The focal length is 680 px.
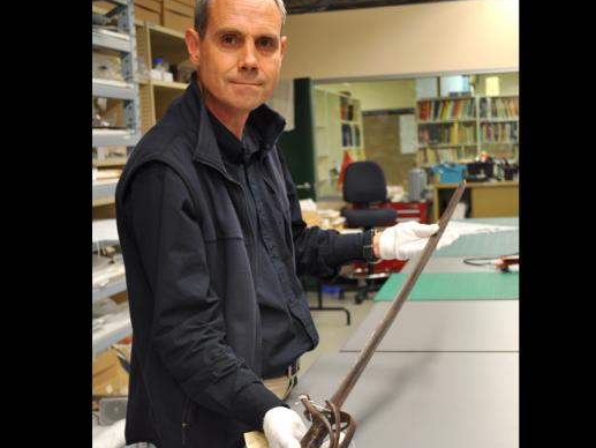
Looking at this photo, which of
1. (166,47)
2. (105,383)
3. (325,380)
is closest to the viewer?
(325,380)

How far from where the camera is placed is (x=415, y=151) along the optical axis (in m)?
8.62

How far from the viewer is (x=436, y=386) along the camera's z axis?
1.53 m

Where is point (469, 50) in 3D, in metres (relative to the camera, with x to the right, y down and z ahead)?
(1.83, -1.85, 7.34)

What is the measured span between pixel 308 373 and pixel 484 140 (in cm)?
730

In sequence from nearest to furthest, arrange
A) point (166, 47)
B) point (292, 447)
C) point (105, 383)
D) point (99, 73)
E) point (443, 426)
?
point (292, 447)
point (443, 426)
point (99, 73)
point (105, 383)
point (166, 47)

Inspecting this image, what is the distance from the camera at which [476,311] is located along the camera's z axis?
89.4 inches

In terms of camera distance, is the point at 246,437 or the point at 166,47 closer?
the point at 246,437

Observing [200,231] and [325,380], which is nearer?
[200,231]

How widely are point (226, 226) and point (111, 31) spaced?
5.05 feet

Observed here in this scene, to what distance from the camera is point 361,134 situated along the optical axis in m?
8.99

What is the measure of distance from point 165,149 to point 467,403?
82 centimetres

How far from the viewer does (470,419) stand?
134cm

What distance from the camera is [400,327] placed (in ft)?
6.85

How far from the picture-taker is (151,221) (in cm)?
108

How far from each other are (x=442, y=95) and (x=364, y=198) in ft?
8.27

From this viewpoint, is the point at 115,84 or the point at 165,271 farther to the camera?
the point at 115,84

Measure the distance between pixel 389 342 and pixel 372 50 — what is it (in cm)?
604

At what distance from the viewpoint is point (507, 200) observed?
7.45 m

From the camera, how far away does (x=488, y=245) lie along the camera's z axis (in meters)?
3.67

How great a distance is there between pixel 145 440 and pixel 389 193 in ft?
21.0

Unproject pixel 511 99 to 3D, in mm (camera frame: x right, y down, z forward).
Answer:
(2446, -1422, 7917)

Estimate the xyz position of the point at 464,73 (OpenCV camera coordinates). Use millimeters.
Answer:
(1780, -1615, 7385)
